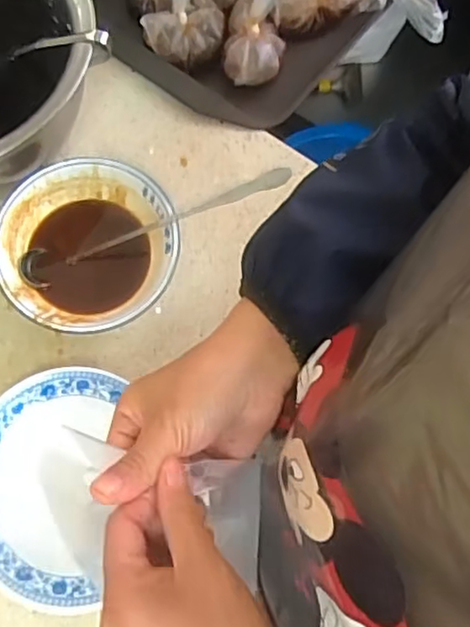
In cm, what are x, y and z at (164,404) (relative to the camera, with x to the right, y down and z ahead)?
(-3.9, 4.6, 34.3)

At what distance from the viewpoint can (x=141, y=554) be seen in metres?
0.31

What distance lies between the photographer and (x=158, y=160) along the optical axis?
62.9cm

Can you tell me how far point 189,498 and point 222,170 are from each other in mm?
370

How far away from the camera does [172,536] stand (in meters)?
0.31

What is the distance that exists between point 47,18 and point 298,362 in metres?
0.43

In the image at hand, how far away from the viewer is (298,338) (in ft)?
1.16

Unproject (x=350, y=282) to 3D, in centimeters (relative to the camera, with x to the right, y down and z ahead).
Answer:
(5.7, -1.8, 34.0)

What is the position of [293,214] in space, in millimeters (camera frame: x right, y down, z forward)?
(31, -56, 350)

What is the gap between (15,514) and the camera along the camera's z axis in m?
0.49

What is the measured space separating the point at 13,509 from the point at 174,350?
185mm

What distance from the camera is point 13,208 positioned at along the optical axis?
53.7 cm

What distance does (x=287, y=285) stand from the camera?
0.35 metres

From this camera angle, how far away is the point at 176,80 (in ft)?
2.08

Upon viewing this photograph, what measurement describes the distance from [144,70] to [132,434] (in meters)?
0.42

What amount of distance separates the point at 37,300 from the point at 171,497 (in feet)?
0.88

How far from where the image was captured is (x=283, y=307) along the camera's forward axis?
1.146ft

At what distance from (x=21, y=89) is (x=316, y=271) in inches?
16.30
